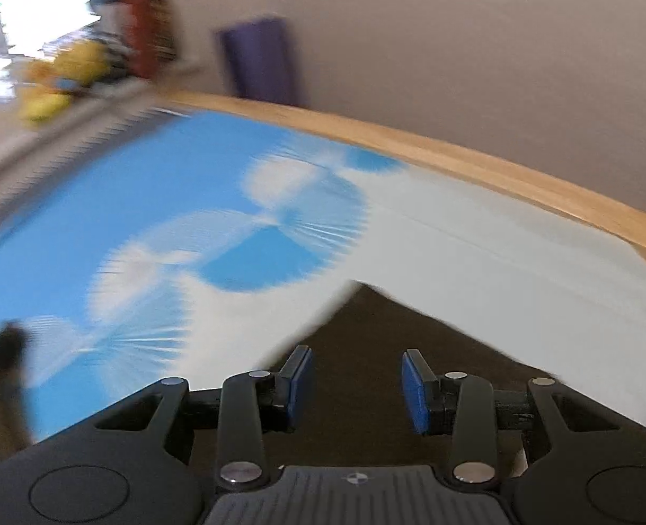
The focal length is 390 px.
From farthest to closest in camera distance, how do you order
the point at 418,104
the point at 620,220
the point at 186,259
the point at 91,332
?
the point at 418,104 > the point at 186,259 > the point at 91,332 > the point at 620,220

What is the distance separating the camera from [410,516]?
0.047 m

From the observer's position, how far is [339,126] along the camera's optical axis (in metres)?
0.667

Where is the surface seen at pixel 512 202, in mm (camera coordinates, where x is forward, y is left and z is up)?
(444, -230, 74)

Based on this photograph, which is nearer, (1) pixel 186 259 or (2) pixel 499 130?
(1) pixel 186 259

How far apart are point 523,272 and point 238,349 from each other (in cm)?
30.0

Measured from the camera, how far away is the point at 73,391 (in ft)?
1.240

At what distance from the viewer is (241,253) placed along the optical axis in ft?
1.650

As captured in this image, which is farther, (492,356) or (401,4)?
(401,4)

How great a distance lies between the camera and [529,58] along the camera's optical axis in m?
0.643

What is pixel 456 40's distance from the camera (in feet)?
2.431

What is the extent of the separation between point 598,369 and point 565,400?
0.889 feet

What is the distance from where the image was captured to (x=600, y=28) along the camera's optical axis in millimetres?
495

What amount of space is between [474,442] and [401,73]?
3.263 ft

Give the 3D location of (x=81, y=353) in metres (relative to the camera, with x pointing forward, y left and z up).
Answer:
(0.423, 0.304, -0.111)

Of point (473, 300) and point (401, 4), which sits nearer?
point (473, 300)

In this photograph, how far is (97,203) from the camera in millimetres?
741

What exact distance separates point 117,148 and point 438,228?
0.947 metres

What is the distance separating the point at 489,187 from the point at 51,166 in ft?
4.179

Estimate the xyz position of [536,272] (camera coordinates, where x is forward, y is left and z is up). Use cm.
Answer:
(36.6, -21.8, -1.0)

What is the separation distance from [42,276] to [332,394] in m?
0.581

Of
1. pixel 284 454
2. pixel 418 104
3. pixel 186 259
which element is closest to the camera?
pixel 284 454

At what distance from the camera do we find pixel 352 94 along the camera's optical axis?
3.503 ft
